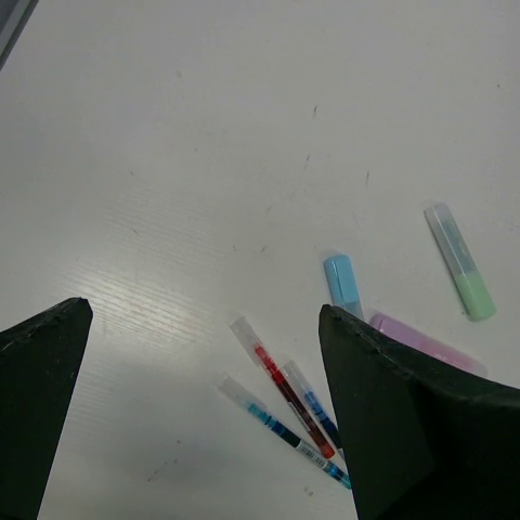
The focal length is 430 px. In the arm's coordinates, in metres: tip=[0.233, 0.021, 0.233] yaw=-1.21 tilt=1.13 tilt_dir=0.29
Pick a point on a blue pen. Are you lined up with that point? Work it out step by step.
Blue pen: at (230, 387)
Going straight down, the gripper lands at: (172, 345)
Error right in the picture: about 0.050 m
Error up in the picture: about -0.035 m
Picture right, in the arm's axes = (cos(yaw), sin(yaw)) = (cos(-1.21), sin(-1.21)) = (0.353, -0.936)
Picture up, in the arm's axes = (-sin(yaw), cos(yaw)) = (0.936, 0.353)
Move = error right * picture right + error up * picture up = 0.050 * (0.353, -0.936) + (-0.035) * (0.936, 0.353) = (-0.015, -0.059) m
New position = tip + move = (0.233, 0.021) + (-0.015, -0.059) = (0.218, -0.038) m
Distance to move = sqrt((-0.015)^2 + (-0.059)^2) = 0.061 m
Lined up (within 0.02 m)? 0.061 >= 0.02, so no
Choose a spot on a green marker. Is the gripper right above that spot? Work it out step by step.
Green marker: at (470, 284)
Going straight down, the gripper lands at: (172, 345)
Error right in the picture: about 0.286 m
Error up in the picture: about 0.062 m
Picture right, in the arm's axes = (cos(yaw), sin(yaw)) = (cos(-1.21), sin(-1.21)) = (0.353, -0.936)
Picture up, in the arm's axes = (-sin(yaw), cos(yaw)) = (0.936, 0.353)
Move = error right * picture right + error up * picture up = 0.286 * (0.353, -0.936) + 0.062 * (0.936, 0.353) = (0.159, -0.246) m
New position = tip + move = (0.233, 0.021) + (0.159, -0.246) = (0.392, -0.225) m
Distance to move = sqrt(0.159^2 + (-0.246)^2) = 0.293 m
Lined up (within 0.02 m)? 0.293 >= 0.02, so no
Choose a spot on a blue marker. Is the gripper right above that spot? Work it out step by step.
Blue marker: at (338, 265)
Going straight down, the gripper lands at: (172, 345)
Error right in the picture: about 0.148 m
Error up in the picture: about 0.072 m
Picture right, in the arm's axes = (cos(yaw), sin(yaw)) = (cos(-1.21), sin(-1.21)) = (0.353, -0.936)
Picture up, in the arm's axes = (-sin(yaw), cos(yaw)) = (0.936, 0.353)
Move = error right * picture right + error up * picture up = 0.148 * (0.353, -0.936) + 0.072 * (0.936, 0.353) = (0.120, -0.113) m
New position = tip + move = (0.233, 0.021) + (0.120, -0.113) = (0.353, -0.092) m
Distance to move = sqrt(0.120^2 + (-0.113)^2) = 0.165 m
Lined up (within 0.02 m)? 0.165 >= 0.02, so no
